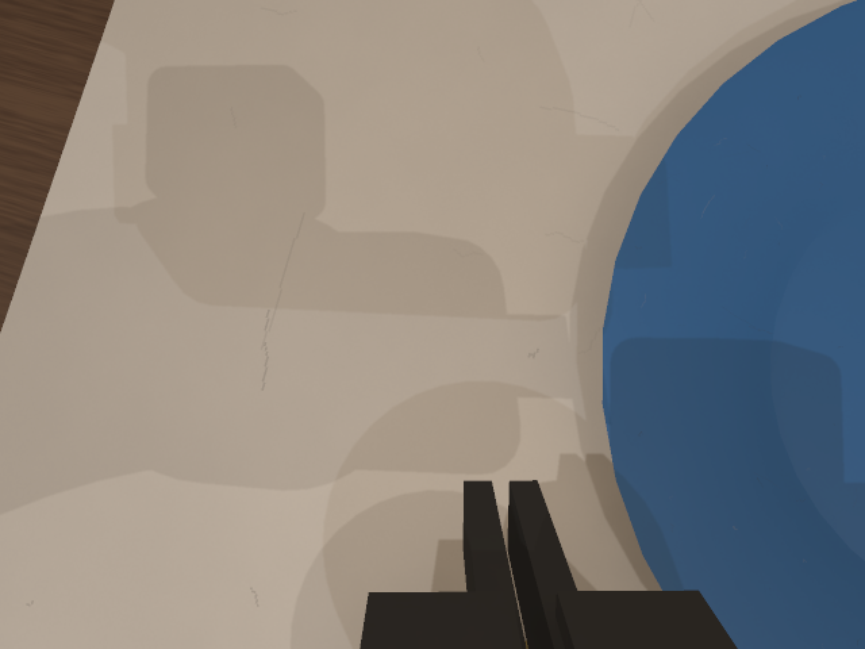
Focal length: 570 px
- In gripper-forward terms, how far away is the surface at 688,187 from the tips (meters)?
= 0.068
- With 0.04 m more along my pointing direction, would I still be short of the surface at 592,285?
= yep
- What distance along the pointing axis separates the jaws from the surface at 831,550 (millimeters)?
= 42
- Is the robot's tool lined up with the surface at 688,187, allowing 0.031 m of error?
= nope
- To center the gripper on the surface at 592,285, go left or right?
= right
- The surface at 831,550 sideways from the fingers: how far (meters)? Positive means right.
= 0.085
